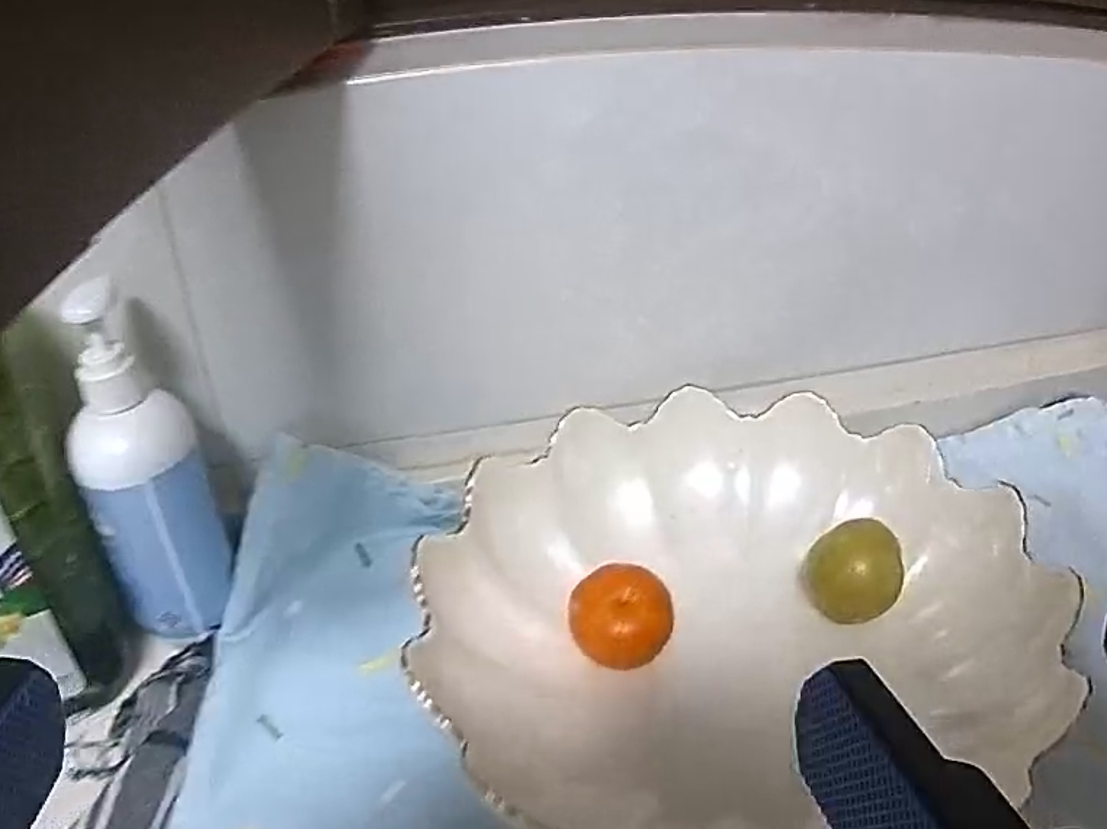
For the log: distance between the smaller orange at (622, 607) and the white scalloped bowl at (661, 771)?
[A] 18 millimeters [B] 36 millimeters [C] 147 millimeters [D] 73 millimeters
[D] 73 millimeters
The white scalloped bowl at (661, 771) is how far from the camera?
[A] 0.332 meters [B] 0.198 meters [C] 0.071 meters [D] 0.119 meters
[A] 0.332 meters
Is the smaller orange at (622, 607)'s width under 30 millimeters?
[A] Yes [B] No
[B] No
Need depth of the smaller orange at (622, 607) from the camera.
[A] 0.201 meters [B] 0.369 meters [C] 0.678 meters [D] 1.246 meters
[B] 0.369 meters
